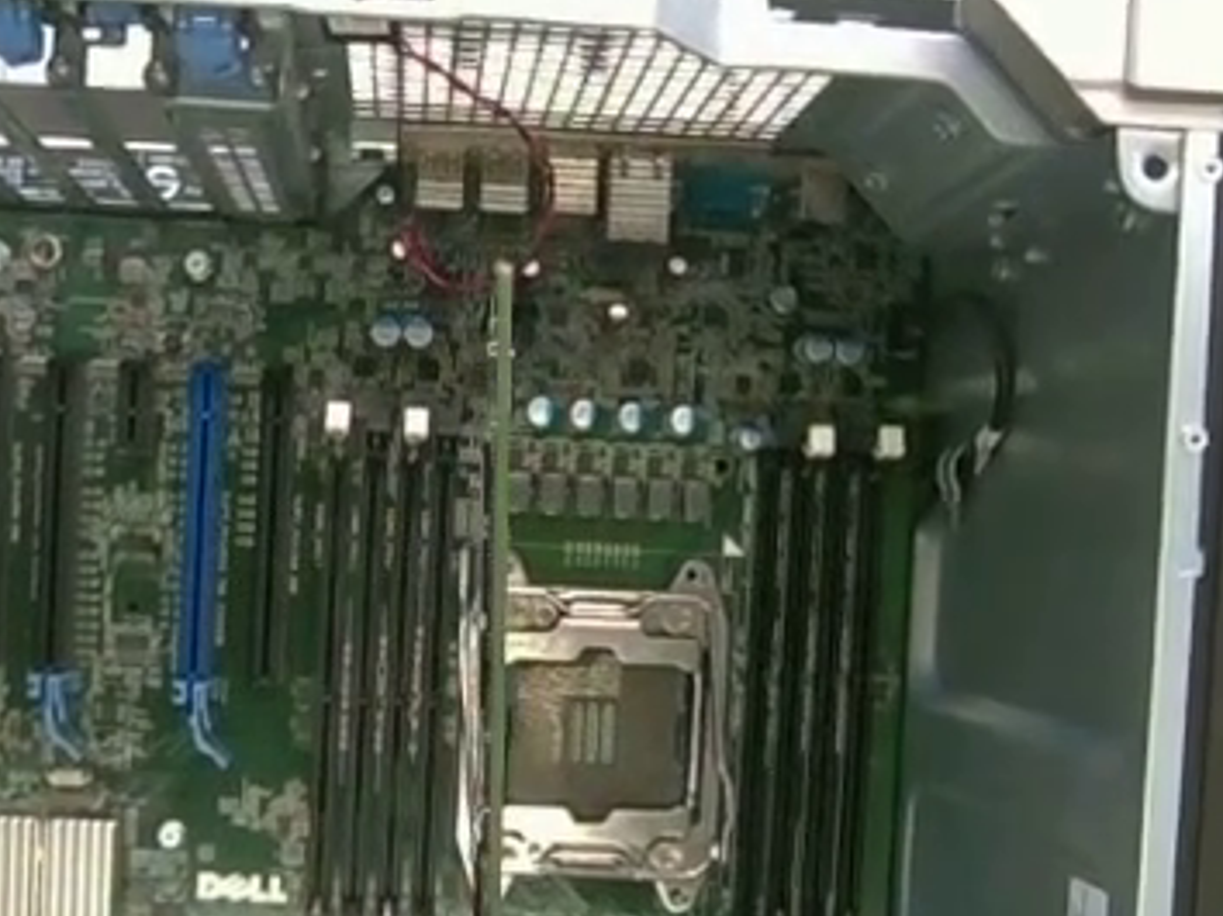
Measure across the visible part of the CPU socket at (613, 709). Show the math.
Physical size ≈ 8.3 cm
Endpoints: (613, 592), (613, 876)
Size in the image = 876 − 592 = 284 px
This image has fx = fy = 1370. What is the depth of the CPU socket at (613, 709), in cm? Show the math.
Distance = focal length × physical size ÷ size in the image = 1370 × 8.3 ÷ 284 = 40.0 cm
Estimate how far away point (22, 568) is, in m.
0.397
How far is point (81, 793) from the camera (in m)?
0.397
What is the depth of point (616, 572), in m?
0.399
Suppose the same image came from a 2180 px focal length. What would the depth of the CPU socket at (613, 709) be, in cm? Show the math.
Distance = focal length × physical size ÷ size in the image = 2180 × 8.3 ÷ 284 = 63.7 cm
